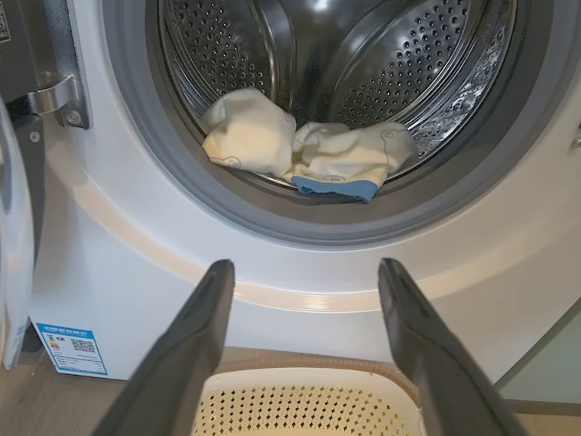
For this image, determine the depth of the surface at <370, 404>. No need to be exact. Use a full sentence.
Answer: The distance between the lens and the surface at <370, 404> is 48 cm.
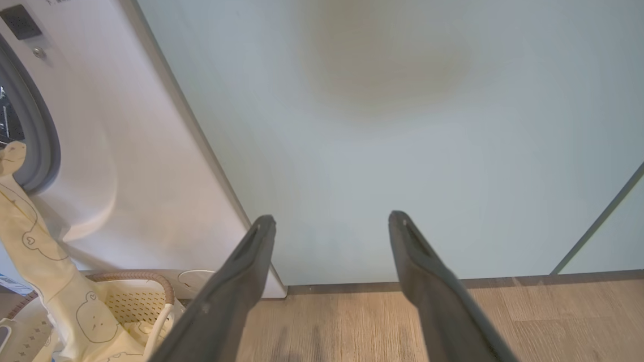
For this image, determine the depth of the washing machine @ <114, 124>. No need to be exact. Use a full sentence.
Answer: The distance between the lens and the washing machine @ <114, 124> is 24 cm.
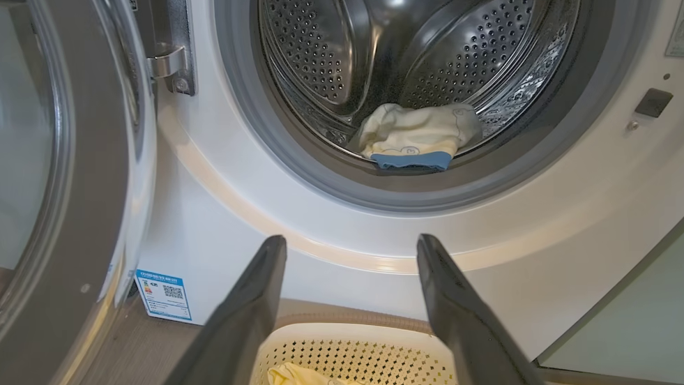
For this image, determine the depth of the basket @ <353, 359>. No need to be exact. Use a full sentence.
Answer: The distance between the lens and the basket @ <353, 359> is 49 cm.
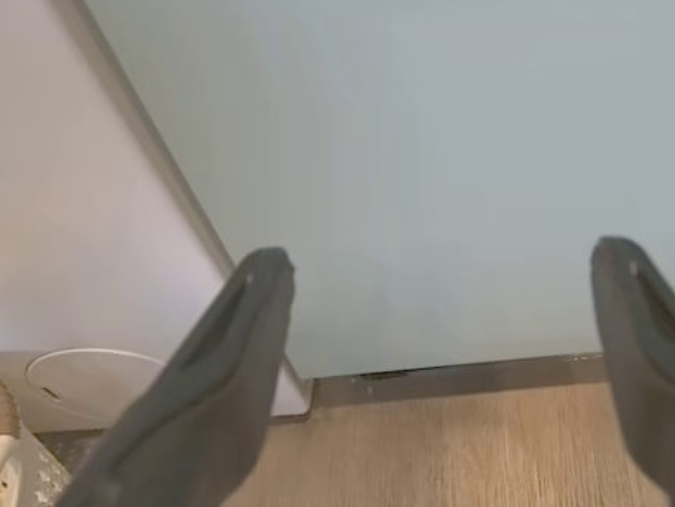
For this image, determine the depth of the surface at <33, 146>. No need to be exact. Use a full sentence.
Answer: The distance between the lens and the surface at <33, 146> is 32 cm.
